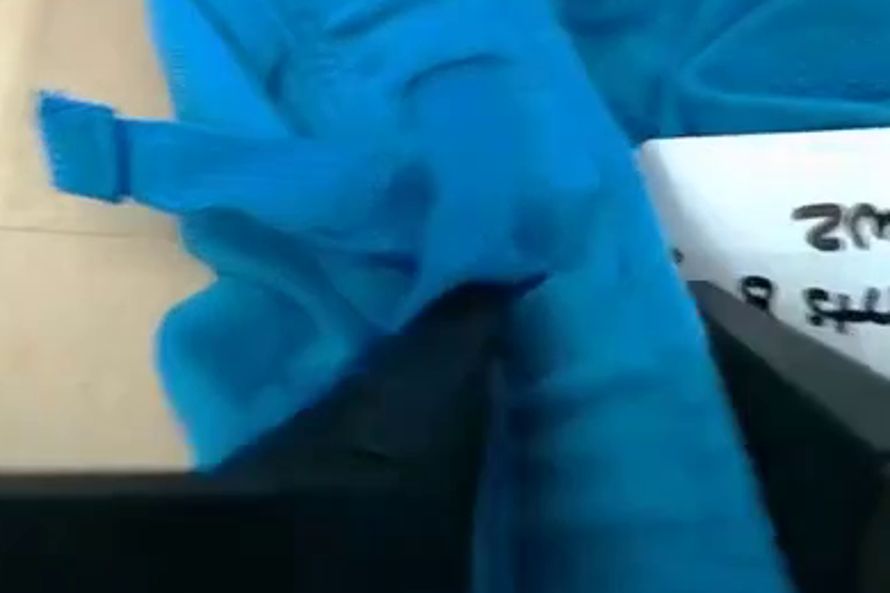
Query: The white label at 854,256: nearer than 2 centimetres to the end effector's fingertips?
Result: Nope.
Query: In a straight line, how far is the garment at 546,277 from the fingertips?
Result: Around 0.8 inches.
